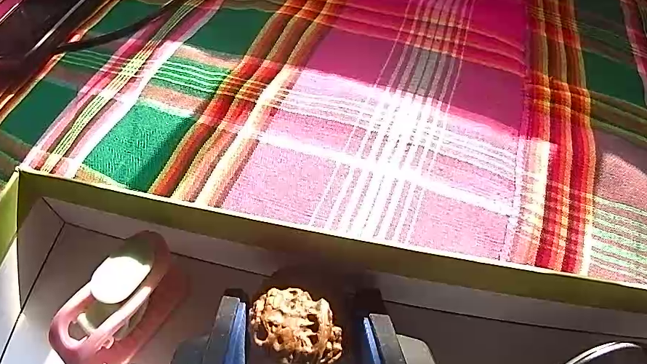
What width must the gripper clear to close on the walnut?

Close to 26 mm.

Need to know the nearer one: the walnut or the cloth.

I'd say the walnut.

